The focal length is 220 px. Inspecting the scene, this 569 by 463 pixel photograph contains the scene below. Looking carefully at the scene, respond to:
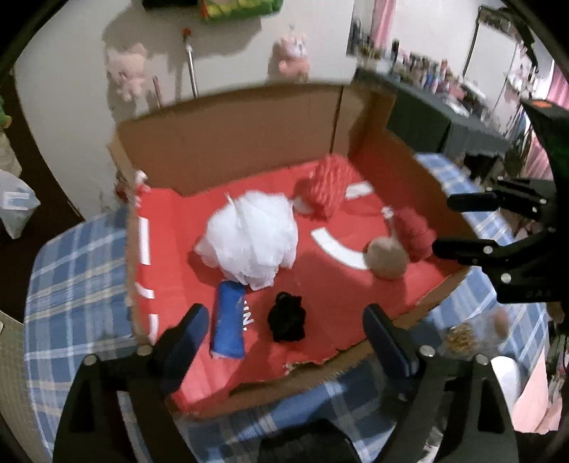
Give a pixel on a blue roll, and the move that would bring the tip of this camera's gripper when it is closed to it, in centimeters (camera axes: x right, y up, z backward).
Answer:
[229, 321], offset (-5.0, -3.3, -5.7)

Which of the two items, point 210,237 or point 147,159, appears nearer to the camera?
point 210,237

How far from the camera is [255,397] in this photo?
143mm

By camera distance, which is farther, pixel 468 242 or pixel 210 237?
pixel 210 237

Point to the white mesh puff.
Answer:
(249, 239)

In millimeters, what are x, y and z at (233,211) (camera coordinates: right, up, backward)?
(-46, 32, -190)

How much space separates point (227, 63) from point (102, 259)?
0.999 meters

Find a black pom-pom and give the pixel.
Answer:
[287,318]

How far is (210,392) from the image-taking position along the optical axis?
0.149m

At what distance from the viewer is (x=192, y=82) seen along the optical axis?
662 mm

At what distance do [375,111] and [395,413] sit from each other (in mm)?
406

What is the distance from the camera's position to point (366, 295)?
0.224 metres

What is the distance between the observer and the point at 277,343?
0.194 metres

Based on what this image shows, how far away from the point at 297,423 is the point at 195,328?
14.8 cm

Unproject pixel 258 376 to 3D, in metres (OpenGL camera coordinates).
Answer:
(-0.024, -0.116, -0.171)

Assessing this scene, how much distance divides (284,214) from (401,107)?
3.388ft

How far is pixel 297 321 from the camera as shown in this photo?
0.184 metres

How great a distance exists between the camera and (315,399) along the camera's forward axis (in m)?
0.166

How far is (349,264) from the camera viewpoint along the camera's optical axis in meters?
0.243

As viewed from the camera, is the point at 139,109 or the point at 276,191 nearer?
the point at 276,191

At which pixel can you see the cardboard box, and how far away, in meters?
(228,142), 0.245 meters

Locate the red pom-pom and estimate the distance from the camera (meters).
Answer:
(414,233), 0.242 meters
